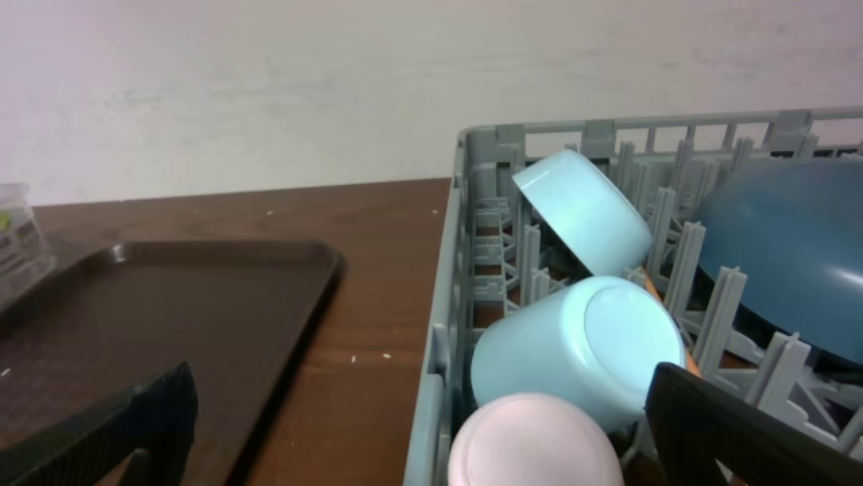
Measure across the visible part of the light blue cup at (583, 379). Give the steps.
Physical span ≈ 5.8 cm
Edges: (545, 298), (608, 431)
Span in the image = √((608 - 545)² + (431 - 298)²) = 147 px
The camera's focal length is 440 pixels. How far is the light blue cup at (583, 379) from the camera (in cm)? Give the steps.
Depth = focal length · physical span / span in the image = 440 · 5.8 / 147 = 17.4 cm
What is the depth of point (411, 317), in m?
0.373
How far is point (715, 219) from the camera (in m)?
0.293
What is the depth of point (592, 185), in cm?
29.2
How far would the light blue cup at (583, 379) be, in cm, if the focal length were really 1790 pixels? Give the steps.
Depth = focal length · physical span / span in the image = 1790 · 5.8 / 147 = 70.6 cm
